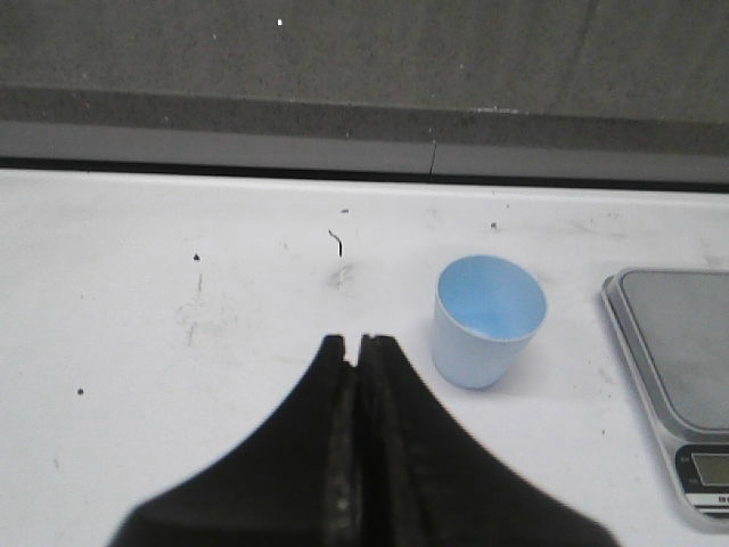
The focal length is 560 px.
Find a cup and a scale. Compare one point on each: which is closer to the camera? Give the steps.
Cup: pixel (486, 319), depth ≈ 44.9 cm
Scale: pixel (673, 376), depth ≈ 39.9 cm
Compare the depths: 39.9 < 44.9
Closer to the camera: scale
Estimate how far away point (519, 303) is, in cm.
41.3
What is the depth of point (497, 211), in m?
0.564
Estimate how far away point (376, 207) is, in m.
0.555
